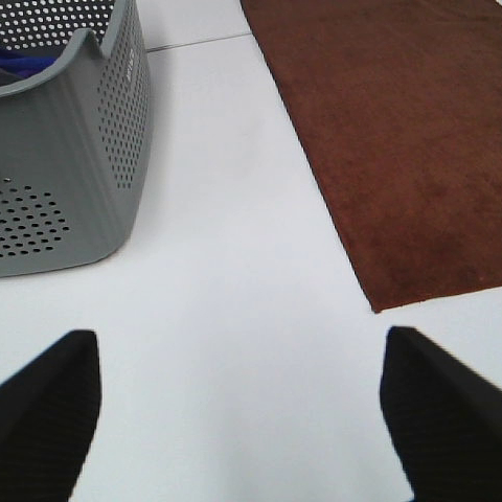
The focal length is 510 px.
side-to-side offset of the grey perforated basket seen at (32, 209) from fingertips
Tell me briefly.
Close to 152 mm left.
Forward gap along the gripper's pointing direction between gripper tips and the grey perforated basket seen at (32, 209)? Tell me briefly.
Something like 270 mm.
